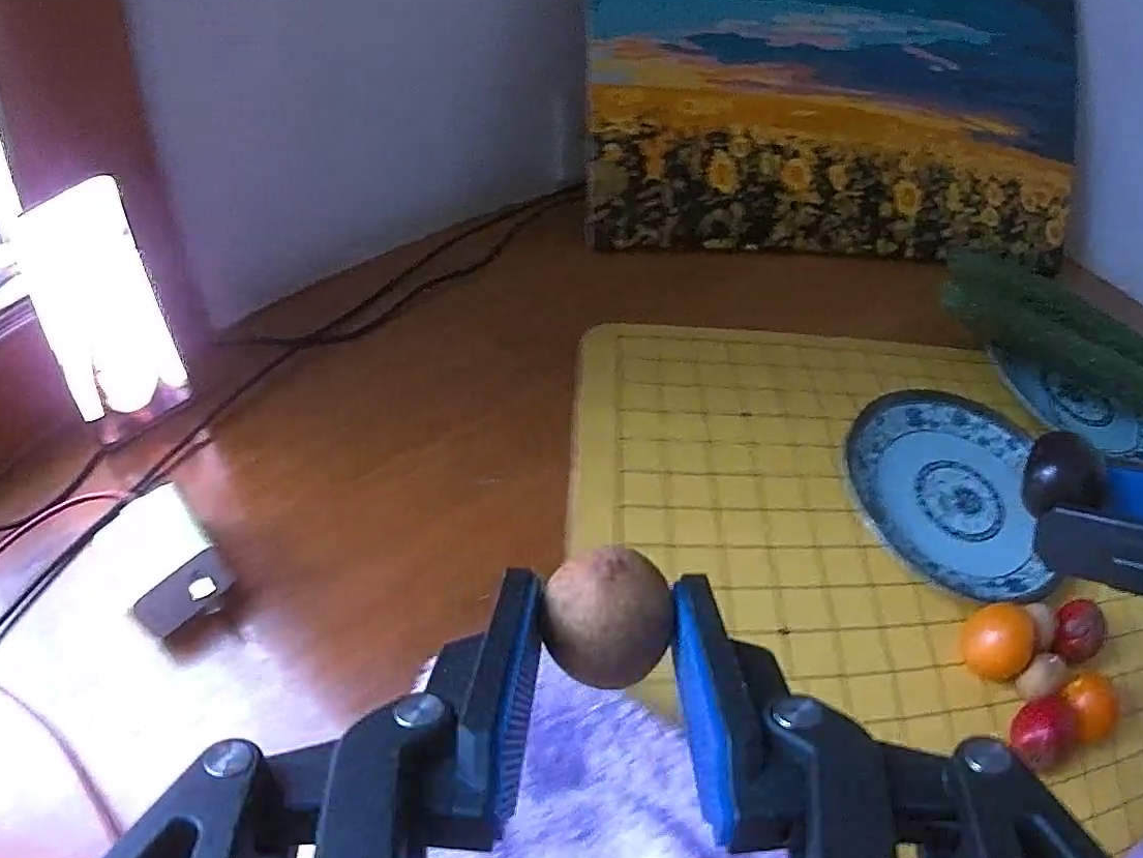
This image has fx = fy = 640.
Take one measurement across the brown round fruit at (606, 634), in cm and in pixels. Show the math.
Real size ≈ 2.6 cm
Edges: (603, 688), (612, 546)
Size in pixels = √((612 - 603)² + (688 - 546)²) = 142 px
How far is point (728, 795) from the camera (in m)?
0.067
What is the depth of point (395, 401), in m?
0.354
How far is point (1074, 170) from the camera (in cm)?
51.3
